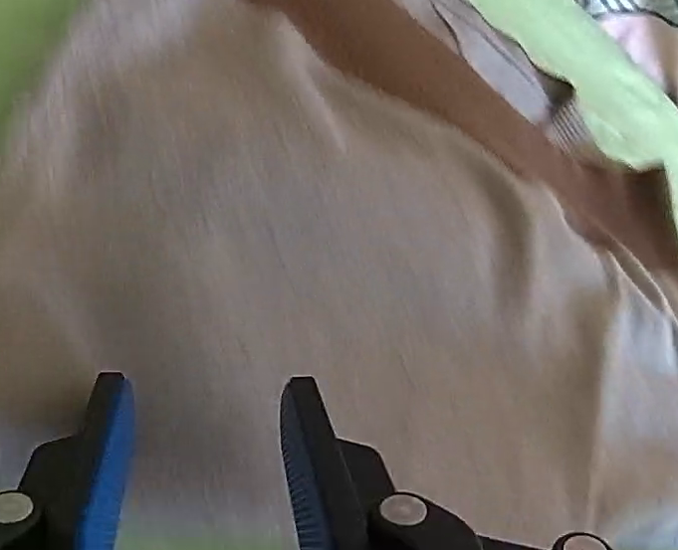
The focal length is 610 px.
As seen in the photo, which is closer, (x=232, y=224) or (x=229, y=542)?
(x=229, y=542)

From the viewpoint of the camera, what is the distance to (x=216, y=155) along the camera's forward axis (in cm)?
17.1

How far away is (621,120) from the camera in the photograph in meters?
0.52

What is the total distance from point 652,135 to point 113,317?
594 millimetres

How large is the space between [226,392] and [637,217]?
0.38m

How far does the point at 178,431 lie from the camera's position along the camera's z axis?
14.2 centimetres

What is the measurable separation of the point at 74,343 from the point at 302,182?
0.09 metres

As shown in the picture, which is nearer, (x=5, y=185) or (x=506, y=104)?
(x=5, y=185)

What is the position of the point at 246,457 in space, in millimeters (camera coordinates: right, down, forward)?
(-22, 46, 150)

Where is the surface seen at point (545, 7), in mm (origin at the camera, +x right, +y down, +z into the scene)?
(189, -224, 479)

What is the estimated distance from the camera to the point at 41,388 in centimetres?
12.2

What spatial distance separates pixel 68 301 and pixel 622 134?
51.4 centimetres

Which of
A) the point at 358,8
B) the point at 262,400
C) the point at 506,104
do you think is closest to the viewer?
the point at 262,400

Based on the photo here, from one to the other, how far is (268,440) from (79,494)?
0.262ft

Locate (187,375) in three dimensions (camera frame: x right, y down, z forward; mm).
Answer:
(-37, 25, 147)

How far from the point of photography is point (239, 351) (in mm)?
157

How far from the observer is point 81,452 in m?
0.09

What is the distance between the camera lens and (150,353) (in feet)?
0.47

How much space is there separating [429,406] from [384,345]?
0.086 feet

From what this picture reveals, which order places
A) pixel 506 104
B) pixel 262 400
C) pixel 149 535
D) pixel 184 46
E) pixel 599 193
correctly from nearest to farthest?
pixel 149 535, pixel 262 400, pixel 184 46, pixel 506 104, pixel 599 193

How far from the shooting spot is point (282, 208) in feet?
0.59

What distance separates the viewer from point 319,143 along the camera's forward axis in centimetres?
19.6
